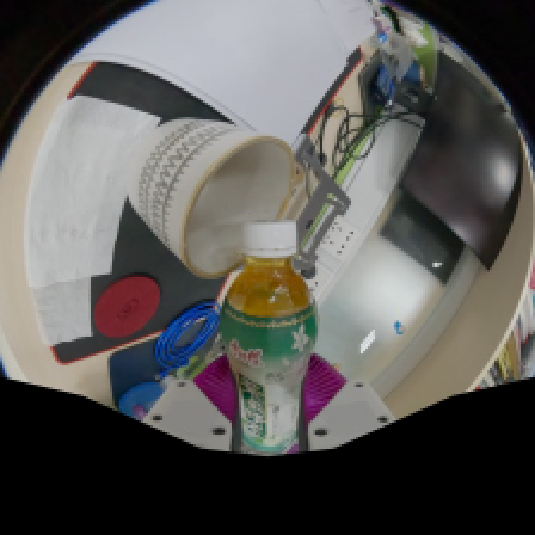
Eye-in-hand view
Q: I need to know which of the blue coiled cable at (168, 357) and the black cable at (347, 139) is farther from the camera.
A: black cable
